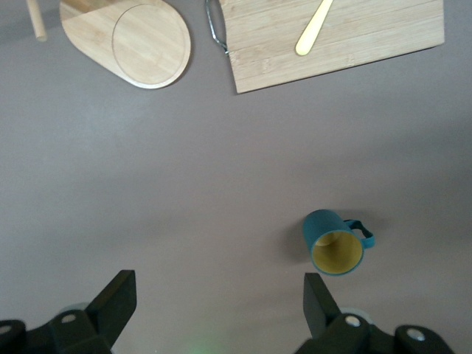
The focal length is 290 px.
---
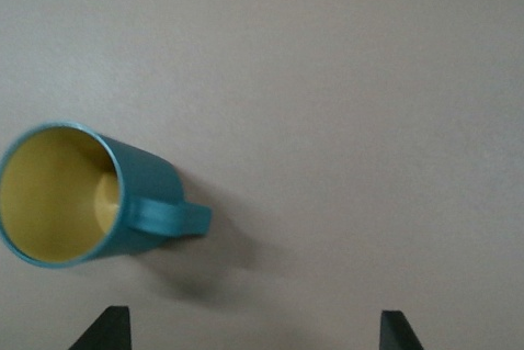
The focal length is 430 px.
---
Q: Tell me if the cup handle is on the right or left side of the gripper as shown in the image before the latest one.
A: Right
